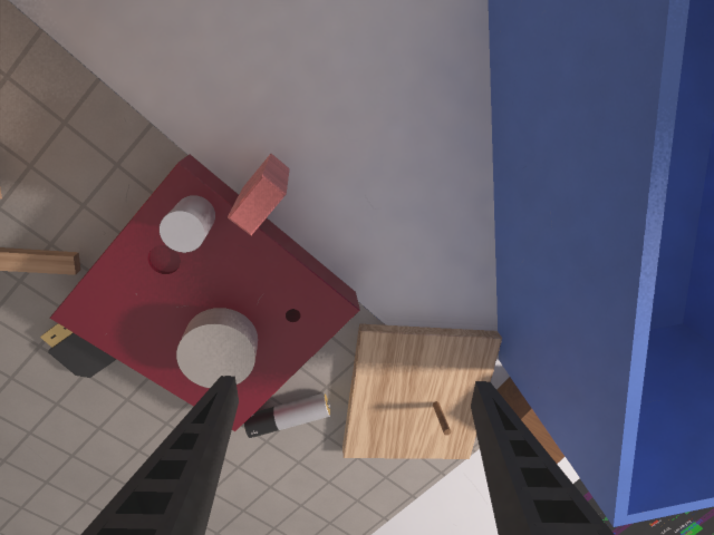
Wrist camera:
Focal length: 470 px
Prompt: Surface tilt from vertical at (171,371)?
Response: Roughly 90°

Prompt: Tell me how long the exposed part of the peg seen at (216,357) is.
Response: Roughly 1.6 cm

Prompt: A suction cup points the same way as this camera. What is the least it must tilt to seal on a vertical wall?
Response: Roughly 67°

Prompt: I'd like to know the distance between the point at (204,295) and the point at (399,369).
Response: Roughly 12.0 cm

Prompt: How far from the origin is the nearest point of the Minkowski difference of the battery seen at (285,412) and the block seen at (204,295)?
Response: Roughly 0.4 cm

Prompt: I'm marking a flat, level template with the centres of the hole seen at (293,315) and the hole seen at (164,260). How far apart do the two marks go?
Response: Roughly 6.7 cm

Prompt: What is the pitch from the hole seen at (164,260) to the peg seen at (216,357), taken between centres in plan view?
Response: Roughly 5.0 cm

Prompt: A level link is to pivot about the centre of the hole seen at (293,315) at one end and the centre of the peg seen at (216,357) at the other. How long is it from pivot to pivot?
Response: Roughly 3.9 cm

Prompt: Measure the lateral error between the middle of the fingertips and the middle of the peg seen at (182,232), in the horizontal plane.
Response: Roughly 6.8 cm

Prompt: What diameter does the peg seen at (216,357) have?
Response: Roughly 3.7 cm

